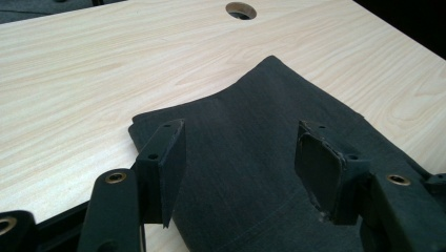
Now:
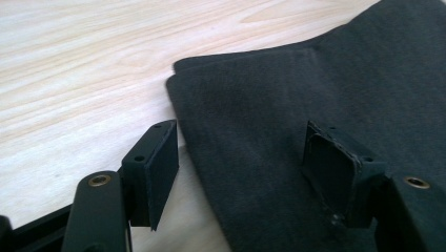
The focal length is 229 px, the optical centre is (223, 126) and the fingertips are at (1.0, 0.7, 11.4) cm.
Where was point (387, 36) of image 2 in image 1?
[255, 90]
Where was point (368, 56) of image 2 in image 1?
[246, 102]
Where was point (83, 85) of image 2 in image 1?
[79, 135]
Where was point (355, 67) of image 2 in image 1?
[239, 109]
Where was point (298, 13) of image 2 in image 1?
[213, 74]
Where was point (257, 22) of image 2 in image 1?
[186, 83]
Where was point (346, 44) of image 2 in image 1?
[235, 95]
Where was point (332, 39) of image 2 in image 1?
[230, 92]
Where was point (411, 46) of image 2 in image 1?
[267, 95]
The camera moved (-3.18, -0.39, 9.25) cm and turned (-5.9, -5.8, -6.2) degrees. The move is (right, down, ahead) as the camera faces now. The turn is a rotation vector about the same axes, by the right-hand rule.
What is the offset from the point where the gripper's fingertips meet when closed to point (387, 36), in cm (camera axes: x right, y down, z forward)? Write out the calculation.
Same point in image 1: (255, 90)
Lens distortion: small
Corrected for the turn = (255, 90) rotated by (5.9, 5.8, 6.2) degrees = (285, 70)
Parallax in x = 285 − 387 = -102 px
Pixels from centre = 285 − 223 = 62 px
Depth = (focal length × move right − pixels from centre × move ahead) ÷ parallax = (229 × (-3.18) − 62 × 9.25) ÷ (-102) = (-728.22 − 573.5) ÷ (-102) = -1301.72 ÷ (-102) = 12.8 cm
Right of the camera ≈ 9.3 cm
Down from the camera ≈ -5.1 cm
Offset = (right, down, depth) − fingertips = (9.3, -5.1, 12.8) − (1.0, 0.7, 11.4) = (8.3, -5.8, 1.4) cm
Between the fingers? no
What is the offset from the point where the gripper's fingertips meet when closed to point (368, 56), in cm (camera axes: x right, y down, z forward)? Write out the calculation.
Same point in image 1: (246, 102)
Lens distortion: small
Corrected for the turn = (246, 102) rotated by (5.9, 5.8, 6.2) degrees = (274, 81)
Parallax in x = 274 − 368 = -94 px
Pixels from centre = 274 − 223 = 51 px
Depth = (focal length × move right − pixels from centre × move ahead) ÷ parallax = (229 × (-3.18) − 51 × 9.25) ÷ (-94) = (-728.22 − 471.75) ÷ (-94) = -1199.97 ÷ (-94) = 12.8 cm
Right of the camera = (x − centre x) × depth ÷ focal length = (368 − 223) × 12.8 ÷ 229 = 8.1 cm
Down from the camera = (y − centre y) × depth ÷ focal length = (56 − 126) × 12.8 ÷ 229 = -3.9 cm
Offset = (right, down, depth) − fingertips = (8.1, -3.9, 12.8) − (1.0, 0.7, 11.4) = (7.1, -4.6, 1.4) cm
Between the fingers? no
